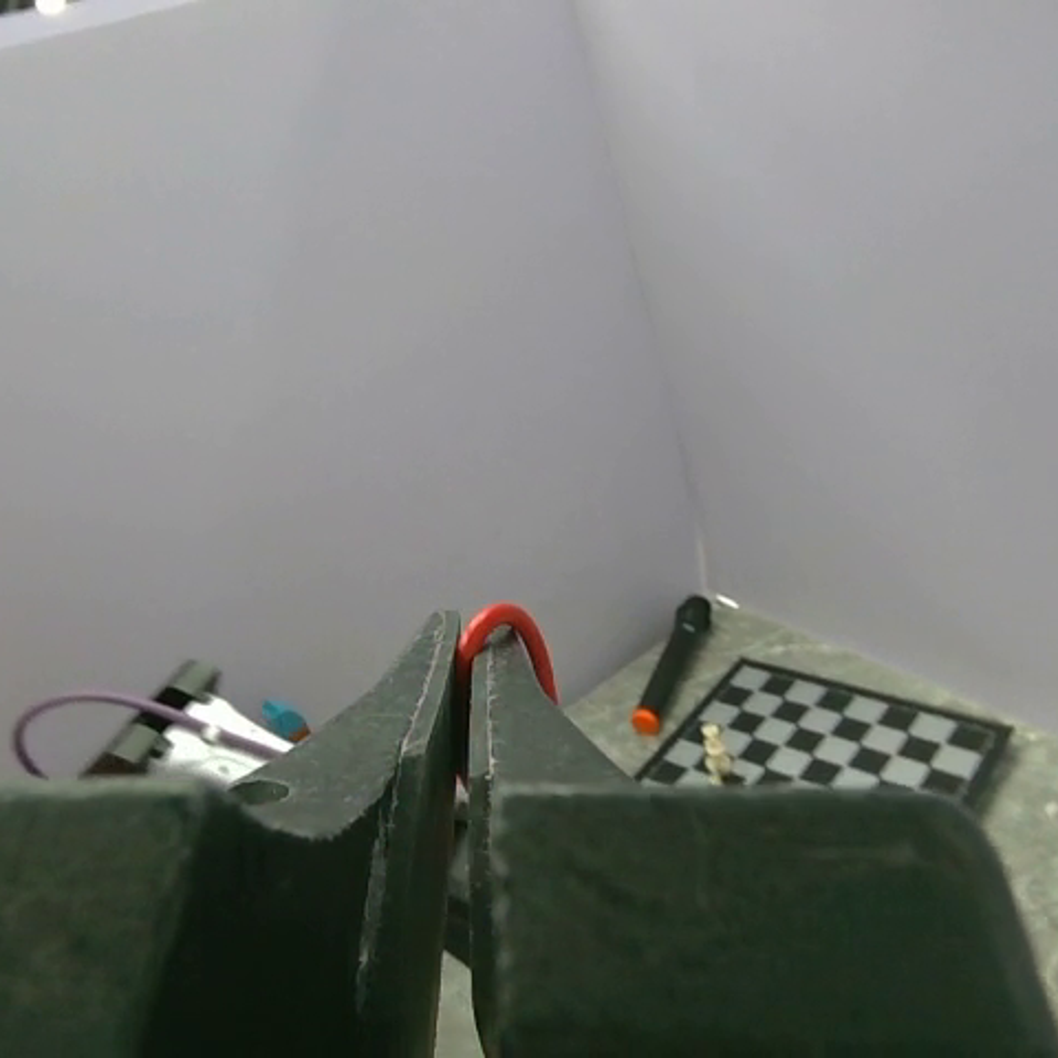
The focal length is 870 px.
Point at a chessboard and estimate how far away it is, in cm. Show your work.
Location: (799, 728)
Opposite edges: (683, 721), (1008, 741)
Apparent size = sqrt((1008 - 683)^2 + (741 - 721)^2) = 326 px
Physical size: about 33.3 cm
Distance from the camera = focal length * physical size / apparent size = 870 * 33.3 / 326 = 88.9 cm
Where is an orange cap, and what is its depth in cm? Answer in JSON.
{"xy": [646, 721], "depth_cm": 103.6}
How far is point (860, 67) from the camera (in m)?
0.735
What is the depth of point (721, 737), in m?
0.975
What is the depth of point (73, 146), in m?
0.733
